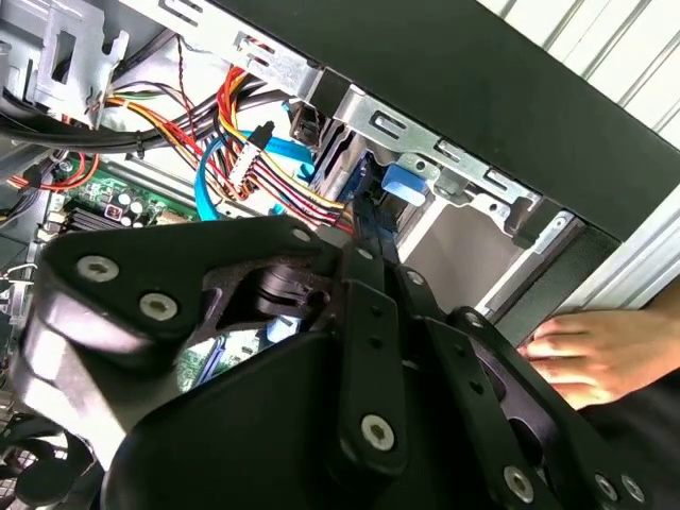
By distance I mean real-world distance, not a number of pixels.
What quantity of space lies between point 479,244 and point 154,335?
190 millimetres

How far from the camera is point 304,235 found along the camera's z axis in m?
0.114

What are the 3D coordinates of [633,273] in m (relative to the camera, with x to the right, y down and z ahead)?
(0.281, 0.019, 0.396)

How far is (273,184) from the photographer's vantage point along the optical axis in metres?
0.159

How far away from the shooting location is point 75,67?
0.219 m

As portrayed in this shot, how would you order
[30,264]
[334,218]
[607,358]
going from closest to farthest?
[334,218]
[30,264]
[607,358]

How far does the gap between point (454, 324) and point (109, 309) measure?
8.7cm

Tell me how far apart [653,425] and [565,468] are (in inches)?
20.63

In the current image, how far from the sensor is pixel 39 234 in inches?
11.62

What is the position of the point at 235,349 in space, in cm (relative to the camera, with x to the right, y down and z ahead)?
(-9.5, 8.9, 38.8)

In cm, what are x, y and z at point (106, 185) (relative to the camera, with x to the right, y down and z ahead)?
(-16.6, -4.9, 29.9)

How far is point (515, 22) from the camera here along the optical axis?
0.278 m

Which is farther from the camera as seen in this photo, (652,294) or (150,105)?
(652,294)

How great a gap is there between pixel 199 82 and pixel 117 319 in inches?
9.93

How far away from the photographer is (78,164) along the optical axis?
0.290m

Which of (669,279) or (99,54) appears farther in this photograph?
(669,279)

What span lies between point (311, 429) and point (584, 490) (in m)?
0.052

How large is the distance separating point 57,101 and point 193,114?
0.072m

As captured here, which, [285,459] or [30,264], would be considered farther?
[30,264]

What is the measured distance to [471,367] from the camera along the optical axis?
0.297 feet

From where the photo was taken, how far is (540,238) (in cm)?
16.5

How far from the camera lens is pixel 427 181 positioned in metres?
0.159

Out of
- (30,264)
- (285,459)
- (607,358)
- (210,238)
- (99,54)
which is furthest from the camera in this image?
(607,358)
